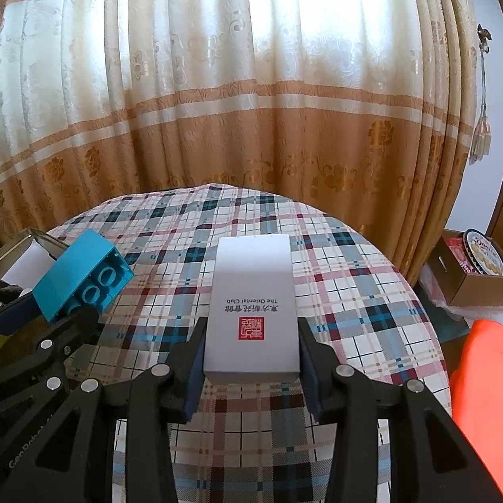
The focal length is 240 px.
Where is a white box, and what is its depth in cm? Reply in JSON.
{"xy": [252, 326], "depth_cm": 10.1}
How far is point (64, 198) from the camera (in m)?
0.592
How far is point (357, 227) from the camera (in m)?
0.704
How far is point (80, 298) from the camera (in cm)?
11.9
